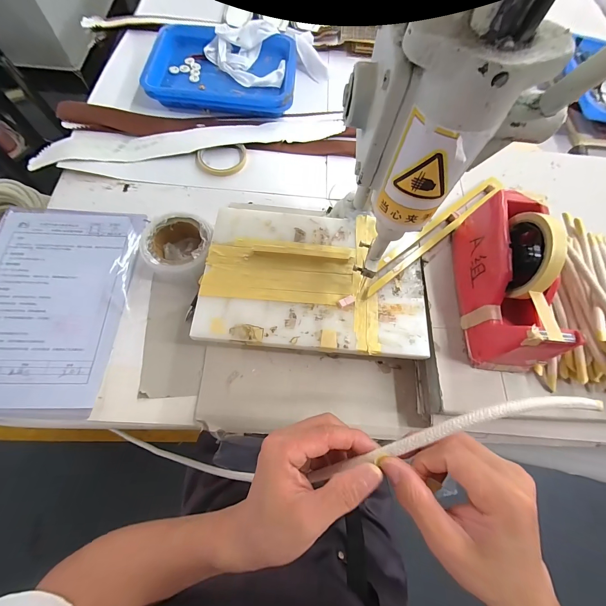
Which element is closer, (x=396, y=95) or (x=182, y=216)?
(x=396, y=95)

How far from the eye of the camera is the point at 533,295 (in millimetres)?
303

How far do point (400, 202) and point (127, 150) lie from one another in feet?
1.701

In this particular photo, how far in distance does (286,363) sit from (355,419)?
121mm

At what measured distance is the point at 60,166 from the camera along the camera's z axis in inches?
19.12

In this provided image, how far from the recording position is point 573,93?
0.195 meters

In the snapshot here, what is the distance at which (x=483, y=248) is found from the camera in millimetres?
356

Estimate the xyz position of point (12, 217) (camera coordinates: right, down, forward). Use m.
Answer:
(-0.448, -0.132, 0.449)

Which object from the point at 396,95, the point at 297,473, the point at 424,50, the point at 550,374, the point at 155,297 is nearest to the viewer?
the point at 424,50

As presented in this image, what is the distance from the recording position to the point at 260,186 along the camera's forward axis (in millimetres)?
530

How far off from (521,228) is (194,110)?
0.594 m

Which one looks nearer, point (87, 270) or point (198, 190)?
point (87, 270)

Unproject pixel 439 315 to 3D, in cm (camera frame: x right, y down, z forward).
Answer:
(18.1, 1.6, 38.6)

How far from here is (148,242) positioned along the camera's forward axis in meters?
0.414

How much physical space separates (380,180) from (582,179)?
19.65 inches

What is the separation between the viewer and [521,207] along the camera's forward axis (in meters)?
0.340

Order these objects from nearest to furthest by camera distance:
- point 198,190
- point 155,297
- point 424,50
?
point 424,50, point 155,297, point 198,190

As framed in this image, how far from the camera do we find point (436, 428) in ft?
0.694

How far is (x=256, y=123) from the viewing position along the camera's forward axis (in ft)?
1.866

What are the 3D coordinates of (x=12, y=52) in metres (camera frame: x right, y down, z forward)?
(-1.206, -1.041, 1.210)

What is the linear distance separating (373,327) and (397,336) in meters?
0.032

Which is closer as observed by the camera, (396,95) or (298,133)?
(396,95)

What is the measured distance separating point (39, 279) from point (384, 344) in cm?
49.9
